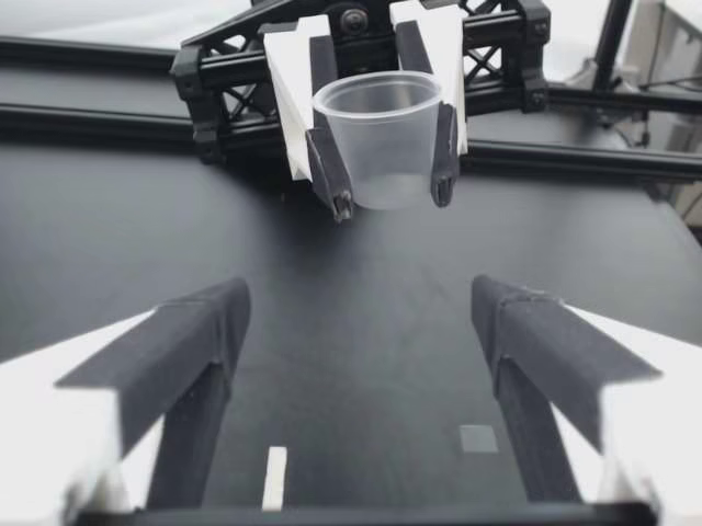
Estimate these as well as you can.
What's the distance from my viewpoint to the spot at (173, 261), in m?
That's 0.475 meters.

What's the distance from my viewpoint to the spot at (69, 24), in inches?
The depth is 32.4 inches.

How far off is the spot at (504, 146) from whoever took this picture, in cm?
About 62.3 centimeters.

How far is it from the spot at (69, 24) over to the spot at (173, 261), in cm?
approx 49.8 centimeters

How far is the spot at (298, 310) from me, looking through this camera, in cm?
Roughly 44.3 centimeters from the viewpoint.

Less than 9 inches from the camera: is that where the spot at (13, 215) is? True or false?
false

